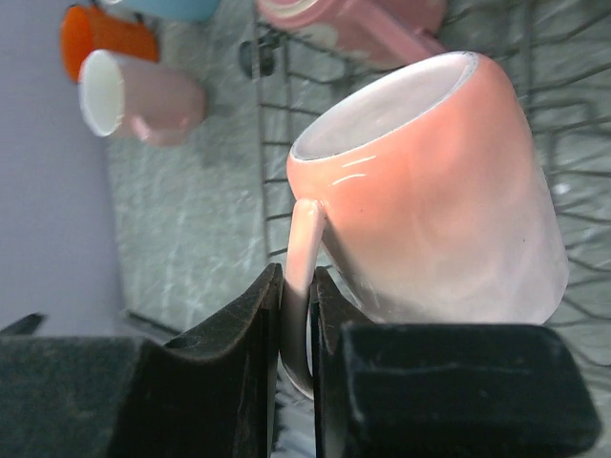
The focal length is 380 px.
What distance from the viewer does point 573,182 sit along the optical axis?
0.831ft

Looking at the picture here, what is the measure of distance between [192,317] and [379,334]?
548 millimetres

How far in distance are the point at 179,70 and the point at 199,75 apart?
38 mm

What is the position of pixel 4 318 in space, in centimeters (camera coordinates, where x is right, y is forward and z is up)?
(-45.5, 54.7, -13.6)

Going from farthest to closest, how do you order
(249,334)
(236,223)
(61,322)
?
(61,322)
(236,223)
(249,334)

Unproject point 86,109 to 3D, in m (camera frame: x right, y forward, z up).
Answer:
(-0.244, 0.400, 0.126)

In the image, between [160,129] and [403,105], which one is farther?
[160,129]

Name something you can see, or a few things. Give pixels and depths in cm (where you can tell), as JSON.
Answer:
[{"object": "rack wires", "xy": [277, 153]}, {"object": "peach mug", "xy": [430, 191], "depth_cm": 11.7}]

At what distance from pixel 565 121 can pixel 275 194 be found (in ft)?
0.88

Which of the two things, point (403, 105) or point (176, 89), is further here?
point (176, 89)

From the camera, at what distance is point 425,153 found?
0.11m

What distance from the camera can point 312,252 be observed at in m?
0.12

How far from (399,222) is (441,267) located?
0.076 ft

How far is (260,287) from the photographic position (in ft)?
0.37

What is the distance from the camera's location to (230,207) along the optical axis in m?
0.46

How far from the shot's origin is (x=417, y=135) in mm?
112

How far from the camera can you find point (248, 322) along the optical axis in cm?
8.5

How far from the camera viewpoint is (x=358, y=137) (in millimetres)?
159
